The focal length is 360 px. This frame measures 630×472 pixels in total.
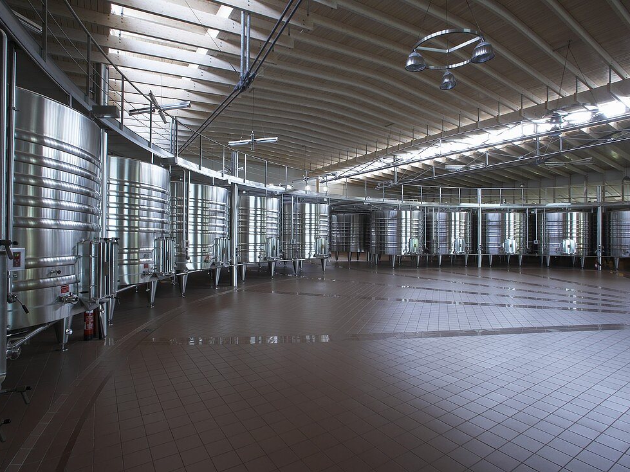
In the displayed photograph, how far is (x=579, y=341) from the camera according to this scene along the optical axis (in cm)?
632

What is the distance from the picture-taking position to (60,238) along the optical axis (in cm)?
482

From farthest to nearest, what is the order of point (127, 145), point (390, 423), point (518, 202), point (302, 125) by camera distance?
point (518, 202) → point (302, 125) → point (127, 145) → point (390, 423)

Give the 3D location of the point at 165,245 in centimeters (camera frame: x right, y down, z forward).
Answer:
(-380, 25, 915)

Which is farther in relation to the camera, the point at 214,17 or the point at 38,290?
the point at 214,17

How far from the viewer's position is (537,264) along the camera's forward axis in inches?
964

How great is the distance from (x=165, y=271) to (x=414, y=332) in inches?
242

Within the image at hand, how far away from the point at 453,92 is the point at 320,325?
12618mm

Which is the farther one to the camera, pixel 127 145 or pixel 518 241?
pixel 518 241

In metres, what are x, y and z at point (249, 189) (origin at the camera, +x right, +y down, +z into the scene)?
(-2.70, -1.92, 14.88)

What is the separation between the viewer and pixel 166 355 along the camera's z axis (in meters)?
5.40

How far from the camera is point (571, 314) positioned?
8.47 metres

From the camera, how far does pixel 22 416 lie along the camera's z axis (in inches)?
139

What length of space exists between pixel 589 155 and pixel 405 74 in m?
18.5

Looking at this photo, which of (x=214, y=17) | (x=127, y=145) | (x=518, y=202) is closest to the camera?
(x=127, y=145)

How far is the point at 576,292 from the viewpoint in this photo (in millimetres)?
11921

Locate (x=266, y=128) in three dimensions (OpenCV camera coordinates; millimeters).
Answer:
(-2690, -5982, 20168)

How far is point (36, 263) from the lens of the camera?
4466mm

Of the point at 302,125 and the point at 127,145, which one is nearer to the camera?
the point at 127,145

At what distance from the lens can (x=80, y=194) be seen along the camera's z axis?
520 cm

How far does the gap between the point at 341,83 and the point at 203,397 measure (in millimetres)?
13914

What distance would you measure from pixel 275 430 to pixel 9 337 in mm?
3588

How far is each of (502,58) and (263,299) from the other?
37.8 ft
